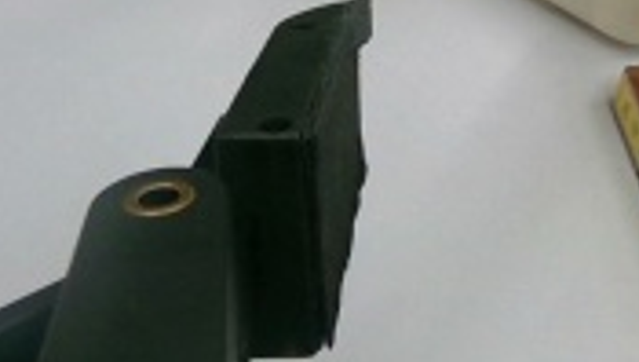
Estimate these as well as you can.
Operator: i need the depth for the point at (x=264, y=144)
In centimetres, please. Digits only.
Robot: 8
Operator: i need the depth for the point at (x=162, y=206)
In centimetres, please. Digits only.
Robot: 8
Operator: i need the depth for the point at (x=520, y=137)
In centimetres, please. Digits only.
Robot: 32
